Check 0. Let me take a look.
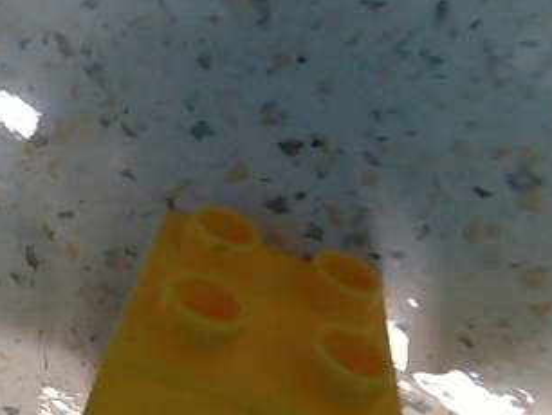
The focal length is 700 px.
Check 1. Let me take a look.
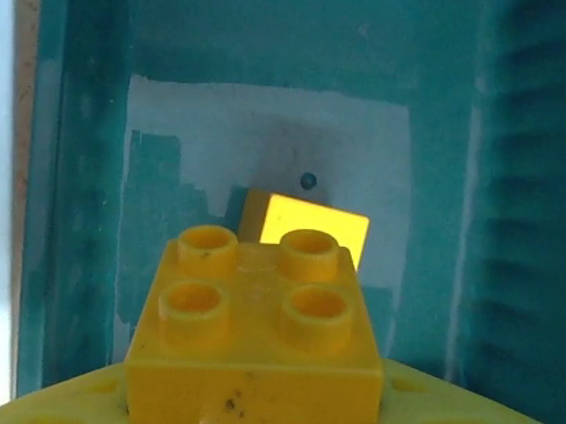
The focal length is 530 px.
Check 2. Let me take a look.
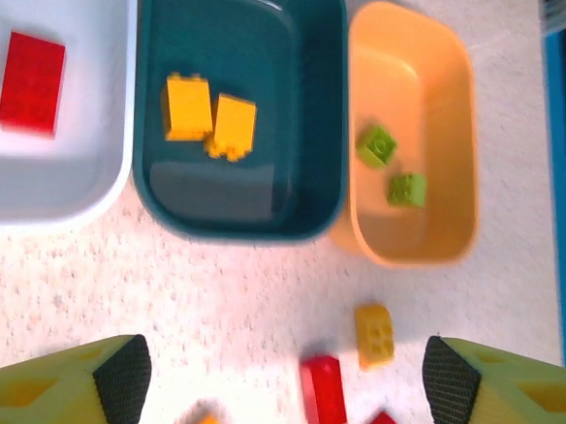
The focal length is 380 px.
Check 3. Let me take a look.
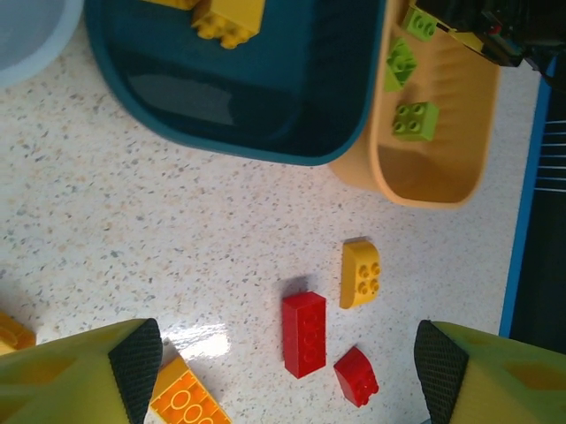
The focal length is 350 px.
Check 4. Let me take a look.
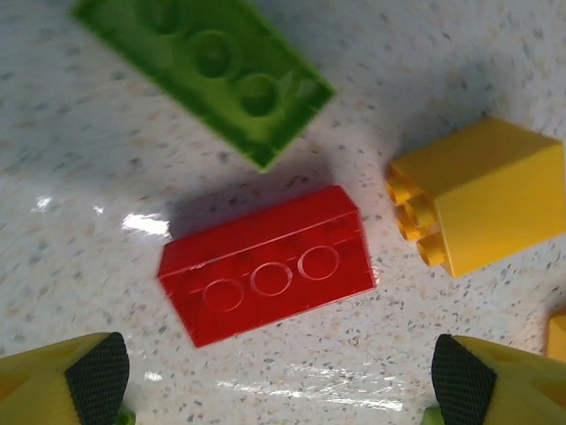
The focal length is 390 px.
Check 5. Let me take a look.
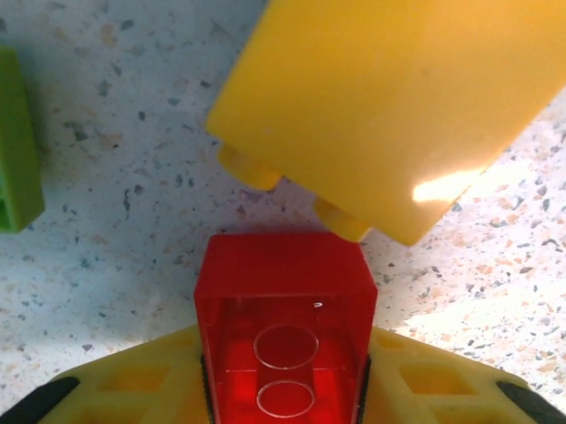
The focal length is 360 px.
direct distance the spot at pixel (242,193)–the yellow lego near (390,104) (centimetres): 4.5
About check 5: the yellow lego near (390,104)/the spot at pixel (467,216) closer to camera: yellow lego near (390,104)
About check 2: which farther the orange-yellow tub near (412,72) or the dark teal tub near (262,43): orange-yellow tub
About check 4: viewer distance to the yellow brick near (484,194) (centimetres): 11.0
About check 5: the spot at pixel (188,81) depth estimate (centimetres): 6.6
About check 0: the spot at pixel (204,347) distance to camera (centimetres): 7.0
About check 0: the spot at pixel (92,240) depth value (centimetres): 9.6
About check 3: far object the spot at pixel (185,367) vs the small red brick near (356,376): small red brick near (356,376)
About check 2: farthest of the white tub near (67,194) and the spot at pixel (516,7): spot at pixel (516,7)
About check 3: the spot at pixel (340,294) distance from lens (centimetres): 33.0
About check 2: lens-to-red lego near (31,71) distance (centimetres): 25.2
